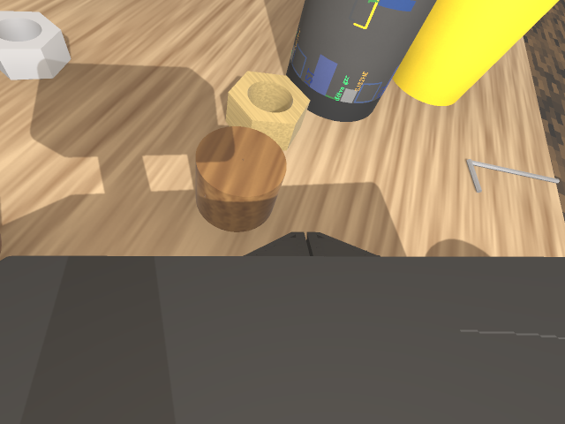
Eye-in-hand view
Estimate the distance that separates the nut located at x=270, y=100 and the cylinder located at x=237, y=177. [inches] 3.2 in
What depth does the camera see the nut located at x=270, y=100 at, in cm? 18.9 cm
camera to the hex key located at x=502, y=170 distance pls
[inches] 8.4 in
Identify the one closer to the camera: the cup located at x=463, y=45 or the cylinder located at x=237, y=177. the cylinder
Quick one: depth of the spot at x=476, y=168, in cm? 21.1 cm
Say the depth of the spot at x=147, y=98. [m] 0.180 m
